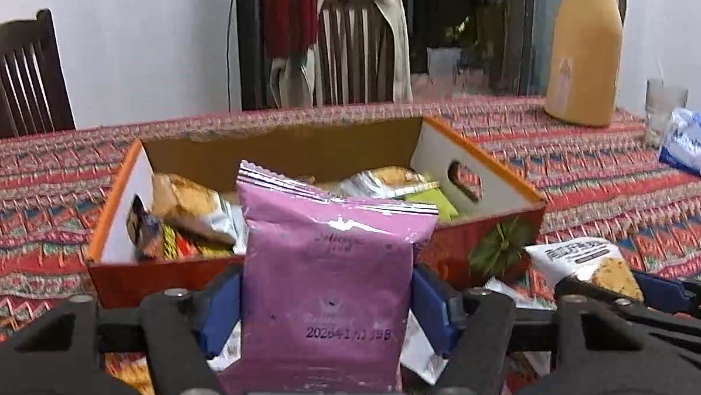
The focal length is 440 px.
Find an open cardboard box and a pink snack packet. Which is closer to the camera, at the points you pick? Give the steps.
Open cardboard box: at (483, 237), depth ~ 29.6 cm
Pink snack packet: at (330, 278), depth ~ 13.7 cm
Comparison: 13.7 < 29.6
Closer to the camera: pink snack packet
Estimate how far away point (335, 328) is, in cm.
13.5
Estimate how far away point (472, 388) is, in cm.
6.3
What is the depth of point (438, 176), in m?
0.465
